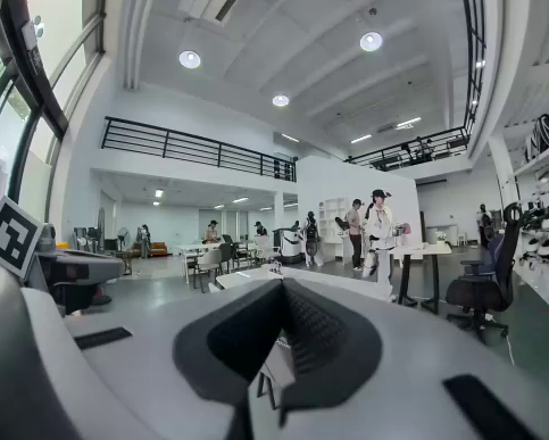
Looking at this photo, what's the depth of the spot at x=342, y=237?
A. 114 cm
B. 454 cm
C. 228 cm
B.
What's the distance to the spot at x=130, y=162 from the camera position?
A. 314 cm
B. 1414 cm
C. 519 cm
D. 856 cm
A.
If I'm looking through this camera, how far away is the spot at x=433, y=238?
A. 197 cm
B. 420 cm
B.
